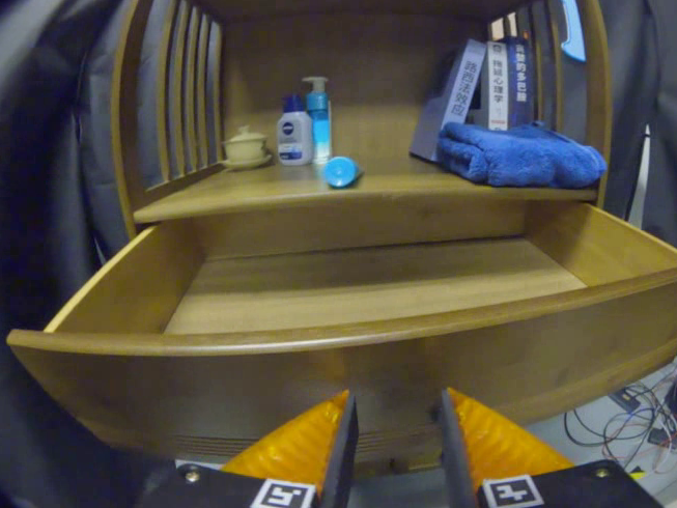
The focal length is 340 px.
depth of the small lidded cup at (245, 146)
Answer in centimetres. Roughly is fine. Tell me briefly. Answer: The small lidded cup at (245, 146) has a depth from the camera of 53cm.
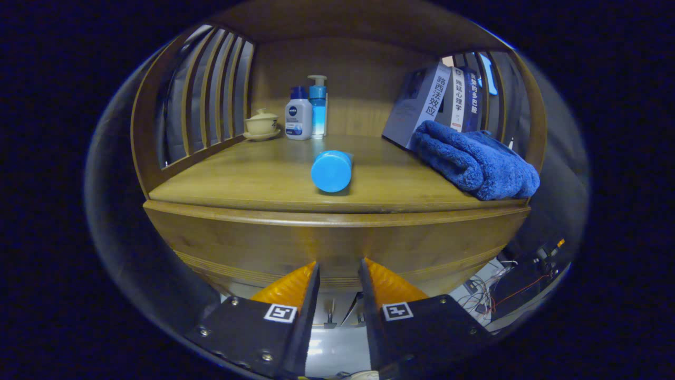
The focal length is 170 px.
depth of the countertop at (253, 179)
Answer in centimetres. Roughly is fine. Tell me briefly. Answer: The countertop at (253, 179) has a depth from the camera of 15cm.
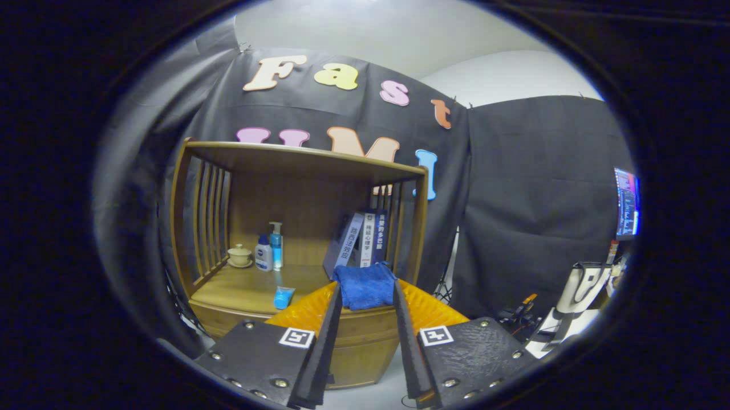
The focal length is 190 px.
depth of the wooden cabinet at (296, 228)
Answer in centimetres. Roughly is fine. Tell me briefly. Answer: The wooden cabinet at (296, 228) has a depth from the camera of 65cm.
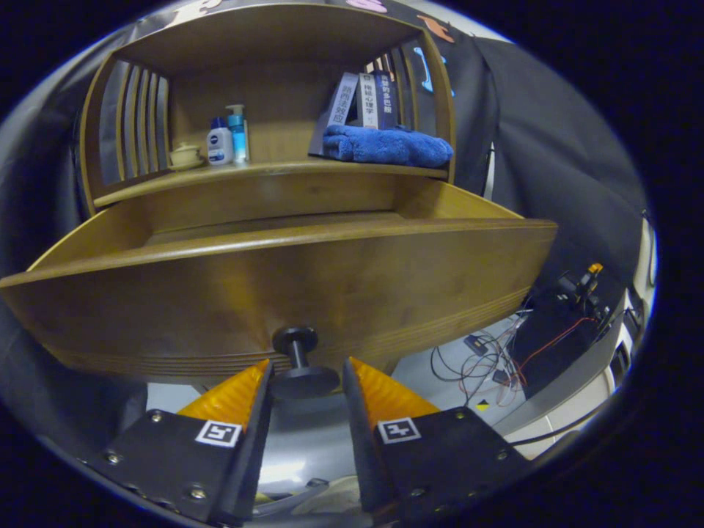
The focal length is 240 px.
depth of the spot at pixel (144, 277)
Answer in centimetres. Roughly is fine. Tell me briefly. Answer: The spot at pixel (144, 277) has a depth from the camera of 9cm.
